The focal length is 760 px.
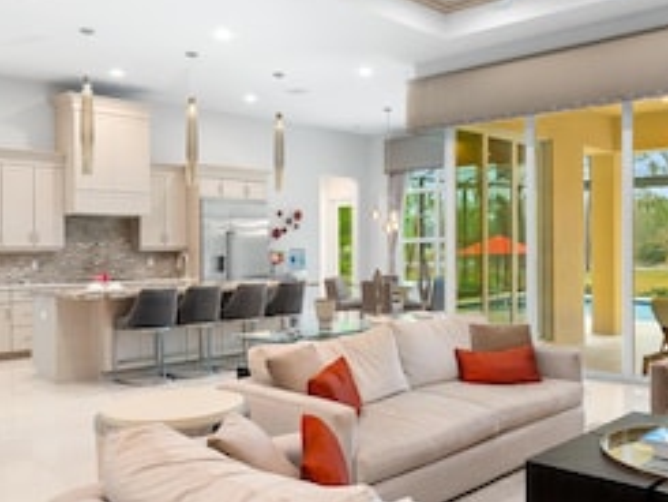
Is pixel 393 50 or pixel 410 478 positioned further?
pixel 393 50

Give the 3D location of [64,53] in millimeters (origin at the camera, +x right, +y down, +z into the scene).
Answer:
(-2503, -1877, 7626)

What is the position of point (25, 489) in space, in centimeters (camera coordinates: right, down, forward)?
(-152, 121, 405)

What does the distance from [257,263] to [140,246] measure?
59.8 inches

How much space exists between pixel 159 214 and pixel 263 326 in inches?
80.4

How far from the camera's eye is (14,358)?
8.46 metres

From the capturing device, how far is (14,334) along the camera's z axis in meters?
8.39

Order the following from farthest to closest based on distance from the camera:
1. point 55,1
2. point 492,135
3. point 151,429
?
1. point 492,135
2. point 55,1
3. point 151,429

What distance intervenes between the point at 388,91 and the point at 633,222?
3.80 metres

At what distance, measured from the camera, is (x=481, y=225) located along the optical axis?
7.42m

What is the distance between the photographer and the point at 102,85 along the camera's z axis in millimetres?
9051

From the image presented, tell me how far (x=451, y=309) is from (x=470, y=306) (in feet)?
0.97

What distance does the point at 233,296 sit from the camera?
25.3ft

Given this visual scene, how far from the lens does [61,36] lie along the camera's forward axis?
277 inches

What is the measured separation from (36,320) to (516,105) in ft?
15.9

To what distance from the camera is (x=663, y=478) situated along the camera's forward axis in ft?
8.36

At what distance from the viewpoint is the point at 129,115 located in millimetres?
9025

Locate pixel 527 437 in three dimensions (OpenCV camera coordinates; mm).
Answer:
(1016, 966, 3822)

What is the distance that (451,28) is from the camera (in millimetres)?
6528

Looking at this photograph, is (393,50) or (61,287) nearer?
(393,50)

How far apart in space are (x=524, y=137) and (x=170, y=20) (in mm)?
3229

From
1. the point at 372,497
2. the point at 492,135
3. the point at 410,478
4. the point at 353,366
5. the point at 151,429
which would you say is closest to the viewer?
the point at 372,497

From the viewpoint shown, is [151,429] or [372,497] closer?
[372,497]
